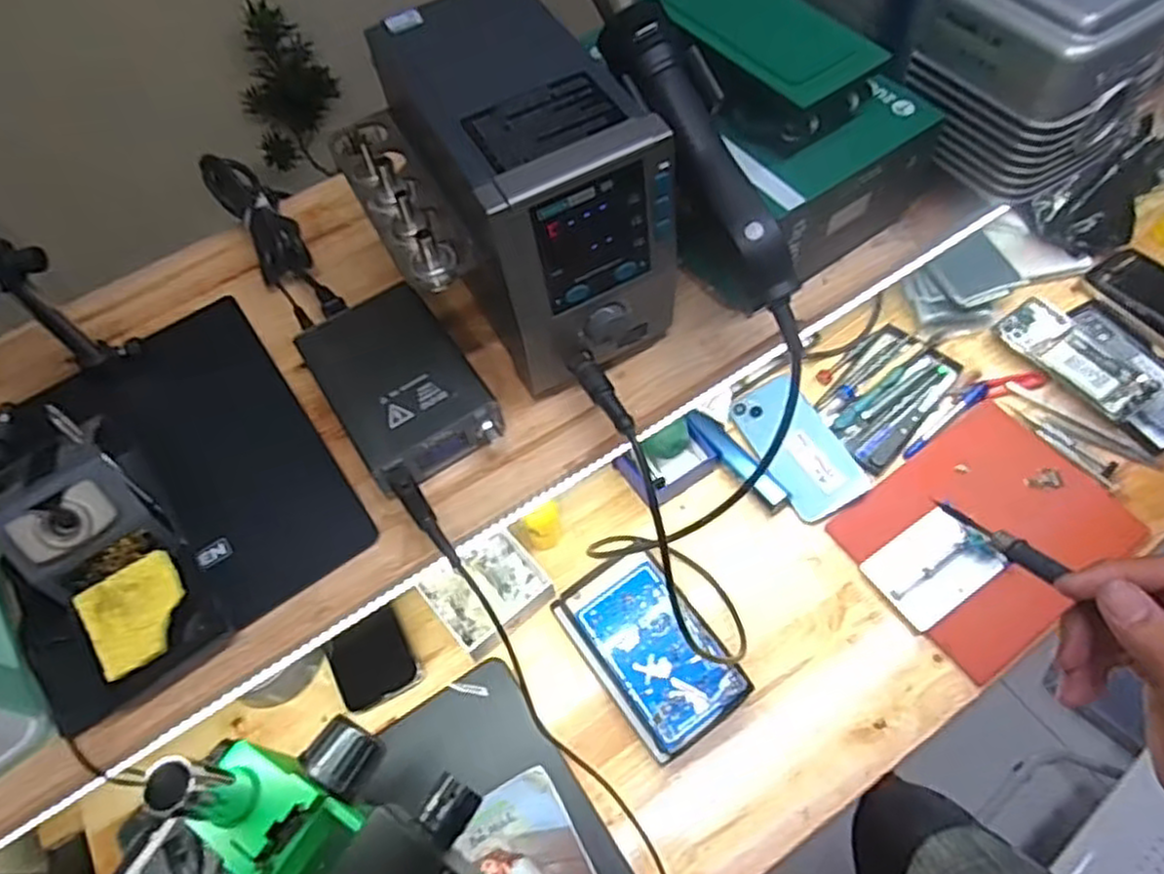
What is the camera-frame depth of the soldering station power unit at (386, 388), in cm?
48.3
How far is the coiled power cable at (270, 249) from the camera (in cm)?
55.5
